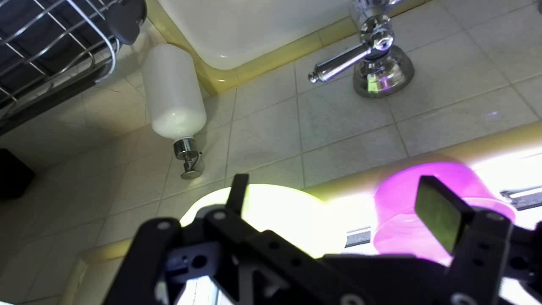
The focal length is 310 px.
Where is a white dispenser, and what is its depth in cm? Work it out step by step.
Location: (174, 88)
Edges: (162, 44), (191, 178)
Size in the image = sqrt((191 - 162)^2 + (178 - 44)^2) = 137 px
True size: about 20.4 cm
Distance = focal length * true size / size in the image = 310 * 20.4 / 137 = 46.2 cm
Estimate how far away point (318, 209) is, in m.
0.313
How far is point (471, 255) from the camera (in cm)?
8.7
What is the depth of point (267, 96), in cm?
47.1
